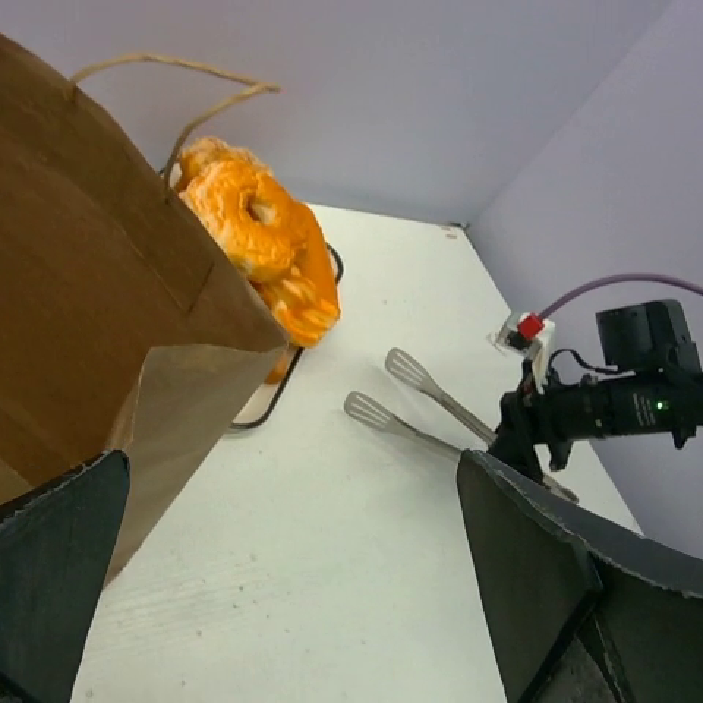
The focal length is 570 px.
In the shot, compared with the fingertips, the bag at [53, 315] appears higher.
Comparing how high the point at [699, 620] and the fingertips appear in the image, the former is lower.
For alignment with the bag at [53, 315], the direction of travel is left.
